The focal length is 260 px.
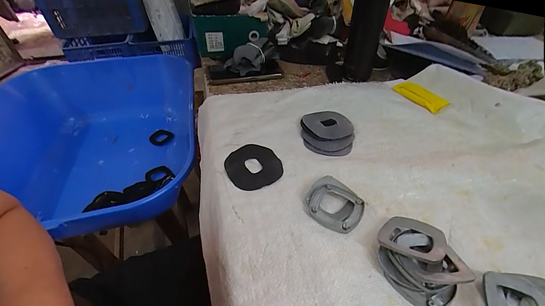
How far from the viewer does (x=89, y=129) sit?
841 millimetres

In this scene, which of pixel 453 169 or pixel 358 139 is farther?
pixel 358 139

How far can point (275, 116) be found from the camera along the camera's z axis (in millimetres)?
479

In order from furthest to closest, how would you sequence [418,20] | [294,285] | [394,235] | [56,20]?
[56,20] > [418,20] > [394,235] > [294,285]

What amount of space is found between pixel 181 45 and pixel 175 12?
19.5 centimetres

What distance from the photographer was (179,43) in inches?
68.72

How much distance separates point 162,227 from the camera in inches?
26.86

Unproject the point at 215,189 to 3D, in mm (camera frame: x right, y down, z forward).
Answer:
(-76, 49, 347)

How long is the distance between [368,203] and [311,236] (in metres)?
0.090

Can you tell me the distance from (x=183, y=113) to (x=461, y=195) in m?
0.773

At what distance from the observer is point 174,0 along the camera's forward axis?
64.20 inches

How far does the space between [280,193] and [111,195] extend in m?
0.507

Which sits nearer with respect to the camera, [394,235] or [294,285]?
[294,285]

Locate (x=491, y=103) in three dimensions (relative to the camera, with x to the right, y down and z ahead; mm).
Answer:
(397, -89, 472)

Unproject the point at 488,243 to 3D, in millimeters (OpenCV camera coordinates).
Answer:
(248, 103, 298)

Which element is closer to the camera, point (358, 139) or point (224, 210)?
point (224, 210)

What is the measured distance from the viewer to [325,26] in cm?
71.9

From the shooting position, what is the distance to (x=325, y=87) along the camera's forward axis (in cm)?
54.8

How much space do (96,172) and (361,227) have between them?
745 millimetres

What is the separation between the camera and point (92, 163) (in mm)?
737

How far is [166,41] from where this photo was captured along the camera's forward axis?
5.817 feet

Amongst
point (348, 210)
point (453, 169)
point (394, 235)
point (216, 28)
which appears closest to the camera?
point (394, 235)

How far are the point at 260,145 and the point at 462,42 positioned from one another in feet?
2.109
